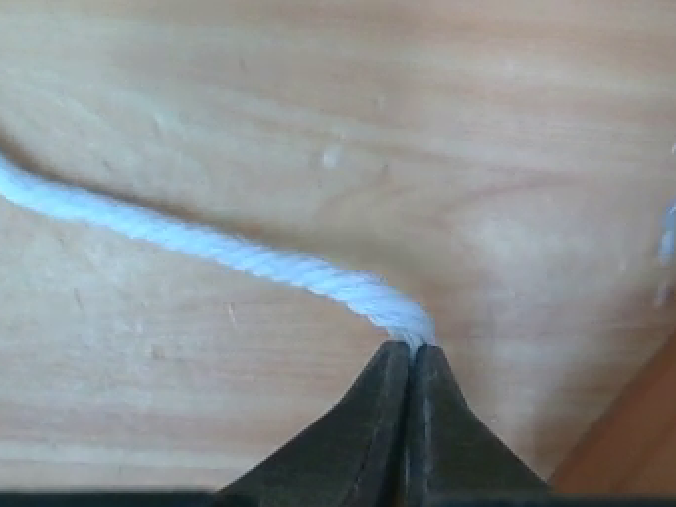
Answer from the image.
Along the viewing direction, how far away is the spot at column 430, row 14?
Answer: Roughly 16.4 centimetres.
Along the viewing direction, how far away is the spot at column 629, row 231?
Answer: Roughly 16.5 centimetres.
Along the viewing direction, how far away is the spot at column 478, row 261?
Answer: Roughly 16.8 centimetres.
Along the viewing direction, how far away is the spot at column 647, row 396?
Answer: Roughly 15.5 centimetres.
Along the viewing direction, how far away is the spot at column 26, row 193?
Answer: Roughly 17.4 centimetres.
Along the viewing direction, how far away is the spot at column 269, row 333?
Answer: Roughly 17.4 centimetres.
